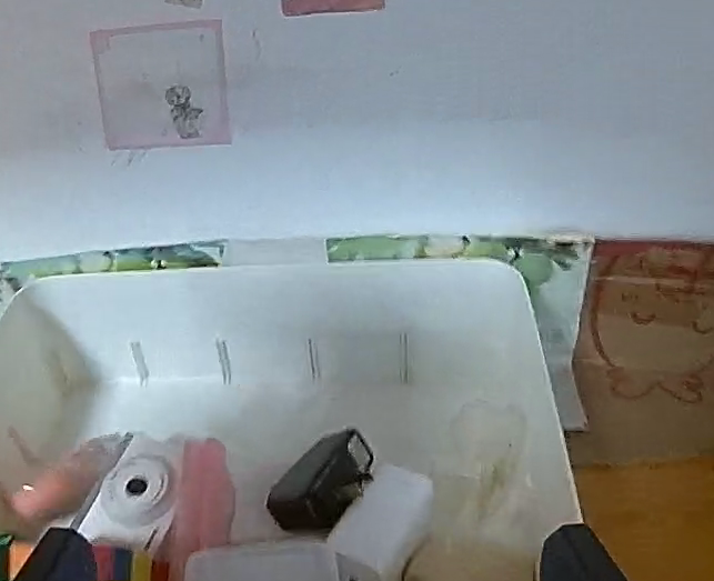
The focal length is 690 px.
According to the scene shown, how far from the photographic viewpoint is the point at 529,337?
1.150 ft

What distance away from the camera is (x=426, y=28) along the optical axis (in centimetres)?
32.3

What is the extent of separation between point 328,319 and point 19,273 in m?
0.20

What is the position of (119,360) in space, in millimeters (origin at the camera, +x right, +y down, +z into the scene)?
(-160, 46, 441)

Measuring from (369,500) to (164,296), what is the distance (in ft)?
0.62

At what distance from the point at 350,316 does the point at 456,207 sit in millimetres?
94

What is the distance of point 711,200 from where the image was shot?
1.205 feet

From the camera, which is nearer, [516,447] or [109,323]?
[516,447]

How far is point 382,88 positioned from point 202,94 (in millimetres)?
94

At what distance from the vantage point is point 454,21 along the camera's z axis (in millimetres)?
320

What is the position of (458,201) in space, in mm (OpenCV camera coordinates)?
(56, -50, 377)

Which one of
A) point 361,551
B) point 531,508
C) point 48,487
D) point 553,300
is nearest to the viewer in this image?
point 361,551

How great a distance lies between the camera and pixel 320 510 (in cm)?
30.9

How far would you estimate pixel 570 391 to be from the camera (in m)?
0.42

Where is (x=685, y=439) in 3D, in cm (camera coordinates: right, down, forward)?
(20.4, 8.8, 38.3)

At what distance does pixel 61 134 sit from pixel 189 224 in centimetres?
9.2

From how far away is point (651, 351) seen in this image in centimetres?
43.0

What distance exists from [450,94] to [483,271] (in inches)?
4.18

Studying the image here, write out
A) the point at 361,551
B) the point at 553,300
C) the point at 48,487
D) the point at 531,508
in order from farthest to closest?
the point at 553,300 → the point at 48,487 → the point at 531,508 → the point at 361,551

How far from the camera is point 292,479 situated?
0.32 meters

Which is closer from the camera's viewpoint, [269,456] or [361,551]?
[361,551]

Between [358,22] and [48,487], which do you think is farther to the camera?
[48,487]

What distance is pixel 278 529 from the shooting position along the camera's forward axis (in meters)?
0.35
